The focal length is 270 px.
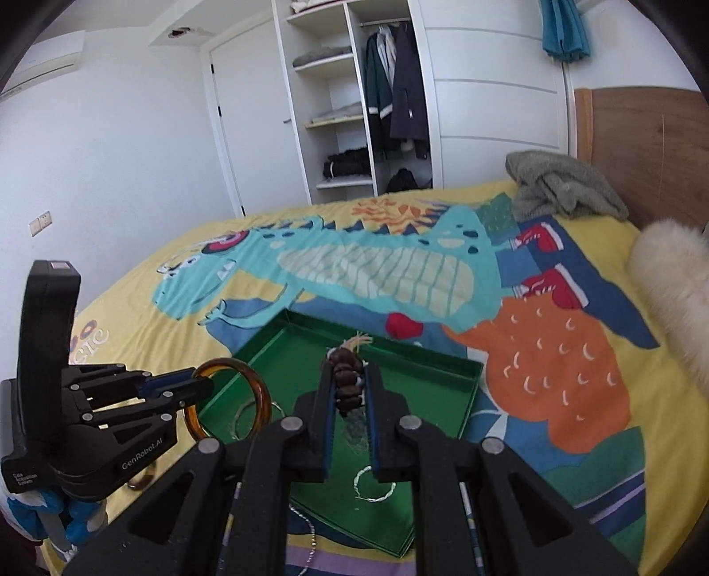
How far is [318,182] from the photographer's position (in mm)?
1542

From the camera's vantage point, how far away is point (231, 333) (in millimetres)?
431

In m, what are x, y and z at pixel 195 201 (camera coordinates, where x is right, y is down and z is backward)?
(-1.335, -0.833, -1.960)

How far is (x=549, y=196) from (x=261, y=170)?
222.2 cm

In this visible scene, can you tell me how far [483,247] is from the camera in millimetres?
543

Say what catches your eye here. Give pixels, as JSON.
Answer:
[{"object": "brown beaded bracelet", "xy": [348, 372]}, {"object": "open wardrobe", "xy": [355, 98]}]

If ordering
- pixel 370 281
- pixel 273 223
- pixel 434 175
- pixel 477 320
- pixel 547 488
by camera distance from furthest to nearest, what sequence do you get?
1. pixel 434 175
2. pixel 273 223
3. pixel 370 281
4. pixel 477 320
5. pixel 547 488

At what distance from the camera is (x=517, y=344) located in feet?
0.968

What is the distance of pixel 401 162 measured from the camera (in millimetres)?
1506

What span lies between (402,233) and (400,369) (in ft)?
1.380

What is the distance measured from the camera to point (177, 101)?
1.477 meters

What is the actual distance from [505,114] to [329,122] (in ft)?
3.093

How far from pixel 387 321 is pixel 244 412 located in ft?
0.779

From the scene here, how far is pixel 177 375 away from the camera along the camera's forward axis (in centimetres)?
17.3

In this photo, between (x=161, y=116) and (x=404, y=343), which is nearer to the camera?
(x=404, y=343)

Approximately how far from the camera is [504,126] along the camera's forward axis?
3.115 ft

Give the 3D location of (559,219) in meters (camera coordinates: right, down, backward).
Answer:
(0.457, -0.171, -0.446)

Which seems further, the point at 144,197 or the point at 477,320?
the point at 144,197
